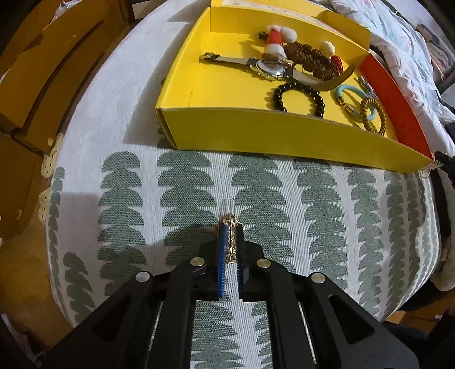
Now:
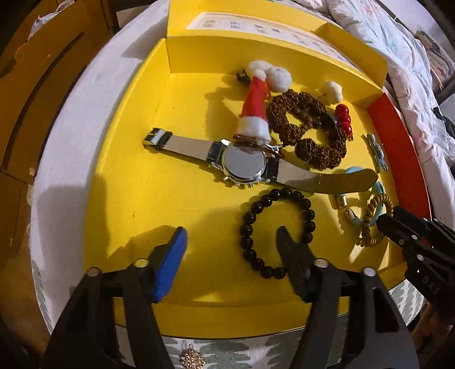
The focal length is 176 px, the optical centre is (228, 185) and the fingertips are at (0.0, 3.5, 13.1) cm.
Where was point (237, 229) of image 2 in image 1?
[270, 99]
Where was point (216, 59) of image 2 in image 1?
[243, 24]
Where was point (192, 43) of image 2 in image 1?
[227, 12]
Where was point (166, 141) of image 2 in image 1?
[216, 58]
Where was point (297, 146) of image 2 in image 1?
[303, 62]
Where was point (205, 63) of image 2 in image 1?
[235, 27]
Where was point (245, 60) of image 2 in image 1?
[263, 25]
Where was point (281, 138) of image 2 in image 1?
[292, 60]
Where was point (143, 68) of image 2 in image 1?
[200, 20]
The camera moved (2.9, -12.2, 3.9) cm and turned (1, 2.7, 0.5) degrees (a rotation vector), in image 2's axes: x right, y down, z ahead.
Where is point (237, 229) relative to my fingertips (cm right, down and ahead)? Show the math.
In image 1: (270, 99)
Lens distortion: too large to triangulate
Depth ≈ 13.0 cm
Right of the camera ≈ 0.7 cm
Down from the camera ≈ 3.4 cm
From the fingertips = (right, down, depth) - fingertips = (0.7, 3.4, 13.0) - (0.0, 3.5, 13.1) = (0.7, -0.1, -0.1) cm
Is that point where the fingertips would close? yes
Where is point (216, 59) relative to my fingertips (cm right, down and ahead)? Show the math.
In image 1: (243, 24)
Lens distortion: too large to triangulate
Depth ≈ 17.0 cm
Right of the camera ≈ -1.4 cm
Down from the camera ≈ -14.9 cm
From the fingertips = (right, down, depth) - fingertips = (-1.4, -14.9, 17.0) - (0.0, 3.5, 13.1) = (-1.4, -18.4, 3.9) cm
Is that point where the fingertips would close? no
